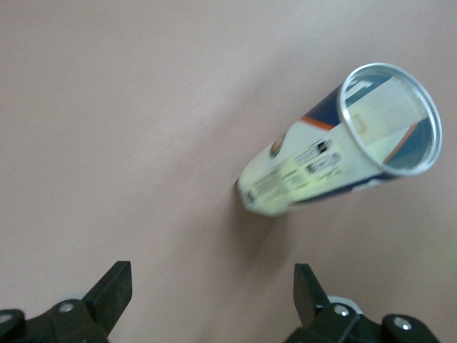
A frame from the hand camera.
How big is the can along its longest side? ~17.4 cm
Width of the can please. ~7.5 cm
